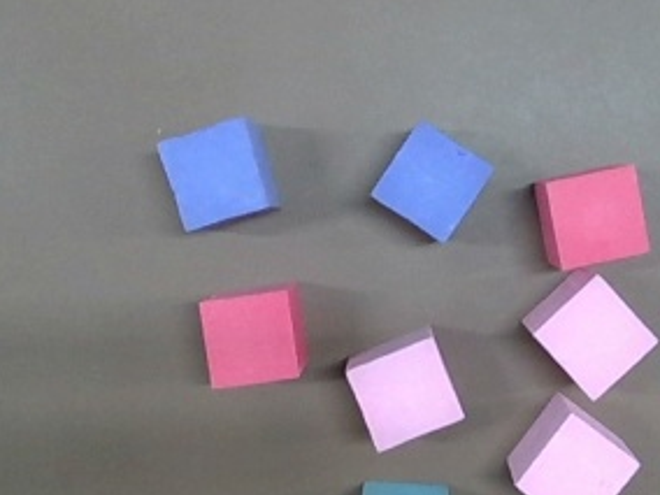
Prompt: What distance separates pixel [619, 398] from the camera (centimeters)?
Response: 63.7 centimeters

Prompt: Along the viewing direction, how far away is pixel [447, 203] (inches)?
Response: 23.0 inches

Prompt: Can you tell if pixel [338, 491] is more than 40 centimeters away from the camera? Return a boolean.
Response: true

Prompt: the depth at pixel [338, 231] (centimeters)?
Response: 65.0 centimeters

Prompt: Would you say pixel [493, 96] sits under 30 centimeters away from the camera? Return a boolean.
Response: false

